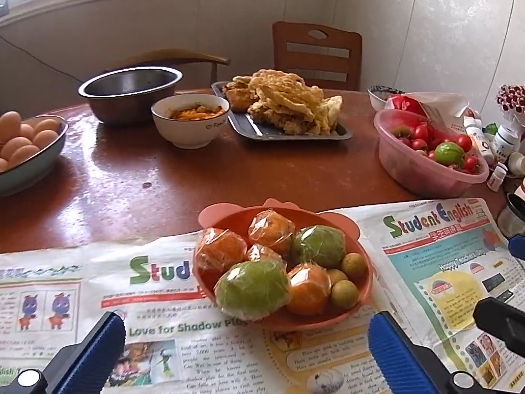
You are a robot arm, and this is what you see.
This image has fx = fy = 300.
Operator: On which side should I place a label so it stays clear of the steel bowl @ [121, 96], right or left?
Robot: Right.
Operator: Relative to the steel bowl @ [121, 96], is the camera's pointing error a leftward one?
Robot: No.
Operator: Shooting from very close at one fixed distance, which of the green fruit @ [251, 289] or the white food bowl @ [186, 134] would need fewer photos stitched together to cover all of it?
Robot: The green fruit.
